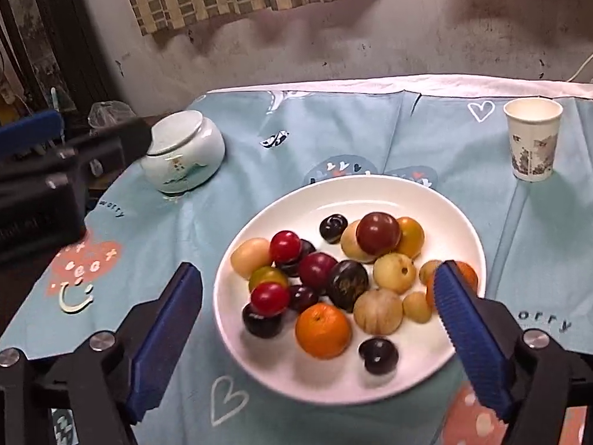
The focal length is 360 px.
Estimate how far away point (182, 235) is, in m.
0.436
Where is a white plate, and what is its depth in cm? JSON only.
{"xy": [277, 362], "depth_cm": 28.2}
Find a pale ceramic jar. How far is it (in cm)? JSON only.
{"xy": [185, 152], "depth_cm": 48.6}
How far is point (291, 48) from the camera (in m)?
1.153
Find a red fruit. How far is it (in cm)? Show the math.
Position in the image: (270, 298)
Edge pixels: (250, 299), (289, 299)
Span in pixels = 289 - 250 = 39 px
Actual span ≈ 3.3 cm
Depth = focal length * actual span / span in pixels = 360 * 3.3 / 39 = 30.5 cm
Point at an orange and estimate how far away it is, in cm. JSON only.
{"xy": [323, 328], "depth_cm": 26.7}
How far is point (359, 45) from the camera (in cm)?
107.8
